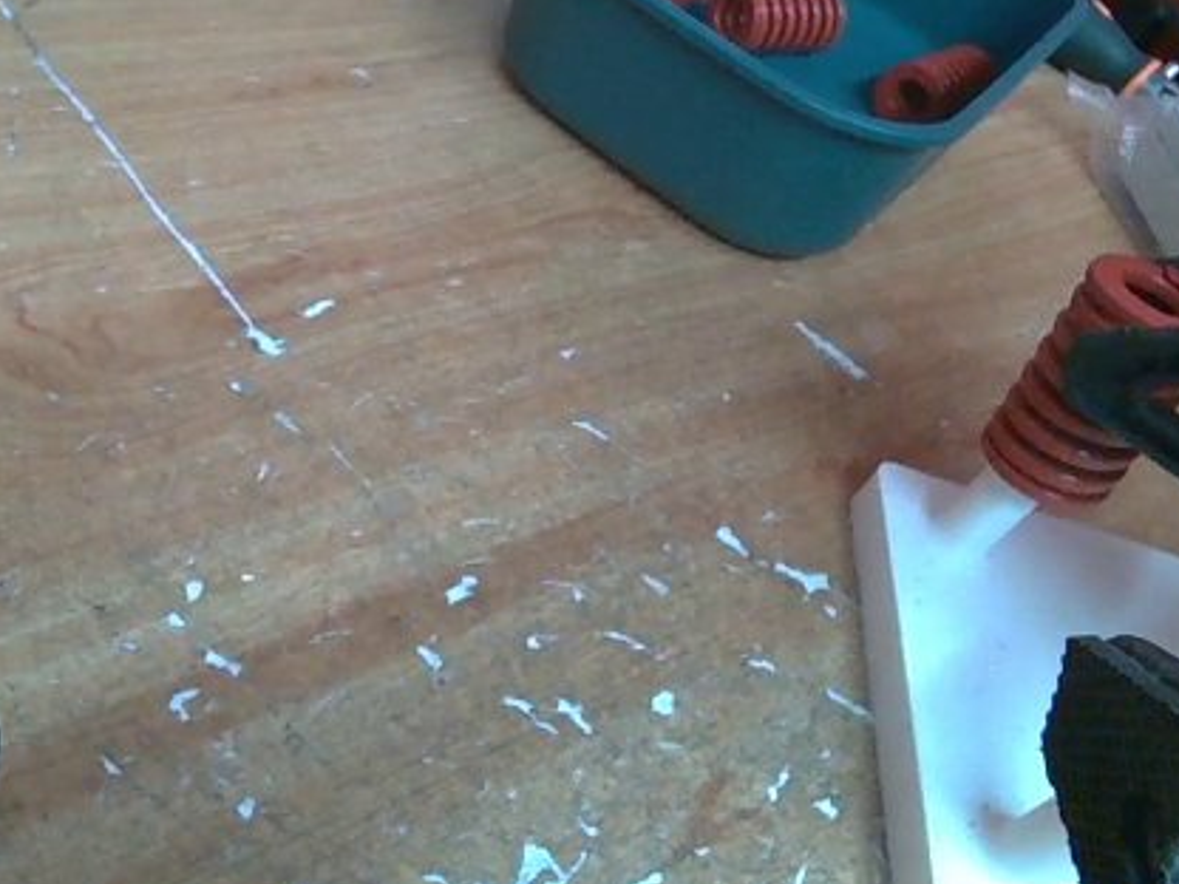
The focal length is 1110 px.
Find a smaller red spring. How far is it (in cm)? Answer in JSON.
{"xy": [763, 15], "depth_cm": 42.9}
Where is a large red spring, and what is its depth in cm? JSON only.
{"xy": [1041, 446], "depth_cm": 23.5}
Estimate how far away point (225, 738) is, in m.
0.202
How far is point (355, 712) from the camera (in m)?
0.213
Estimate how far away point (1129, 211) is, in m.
0.459
